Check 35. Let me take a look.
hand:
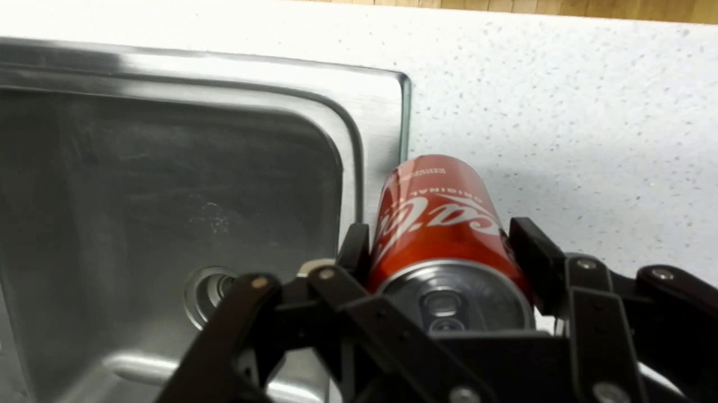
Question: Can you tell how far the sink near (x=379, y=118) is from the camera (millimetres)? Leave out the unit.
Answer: 301

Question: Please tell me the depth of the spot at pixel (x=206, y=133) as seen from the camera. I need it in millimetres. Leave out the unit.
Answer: 468

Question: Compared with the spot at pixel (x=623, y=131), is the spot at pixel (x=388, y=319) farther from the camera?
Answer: No.

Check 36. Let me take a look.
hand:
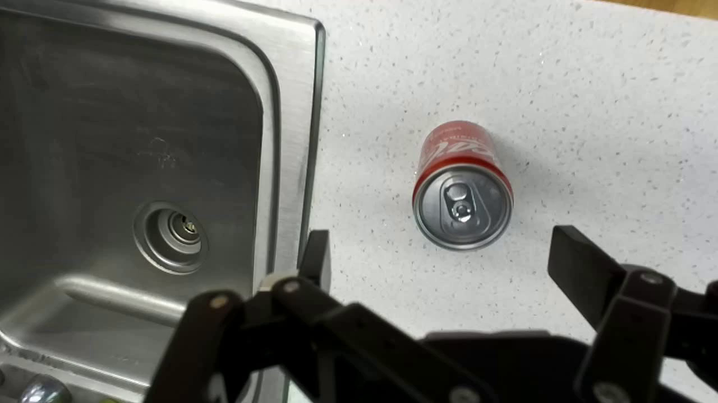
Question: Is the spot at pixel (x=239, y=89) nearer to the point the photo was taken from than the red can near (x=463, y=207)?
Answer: No.

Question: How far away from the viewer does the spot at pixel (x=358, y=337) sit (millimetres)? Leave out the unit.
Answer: 86

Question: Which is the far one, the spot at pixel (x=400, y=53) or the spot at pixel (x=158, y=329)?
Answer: spot at pixel (x=158, y=329)

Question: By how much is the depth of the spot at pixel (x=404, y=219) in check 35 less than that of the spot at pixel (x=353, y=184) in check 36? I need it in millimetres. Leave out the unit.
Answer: 193

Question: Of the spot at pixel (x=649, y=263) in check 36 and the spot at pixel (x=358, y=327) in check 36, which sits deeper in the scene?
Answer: spot at pixel (x=649, y=263) in check 36

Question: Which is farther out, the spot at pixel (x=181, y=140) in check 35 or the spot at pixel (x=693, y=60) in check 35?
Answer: spot at pixel (x=181, y=140) in check 35

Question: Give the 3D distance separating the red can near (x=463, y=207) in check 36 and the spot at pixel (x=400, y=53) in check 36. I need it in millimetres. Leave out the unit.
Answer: 137

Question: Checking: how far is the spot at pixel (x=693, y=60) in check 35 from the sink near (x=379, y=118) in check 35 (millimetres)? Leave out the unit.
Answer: 205

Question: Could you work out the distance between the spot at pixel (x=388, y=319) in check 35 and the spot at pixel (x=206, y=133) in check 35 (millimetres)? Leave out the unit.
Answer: 432

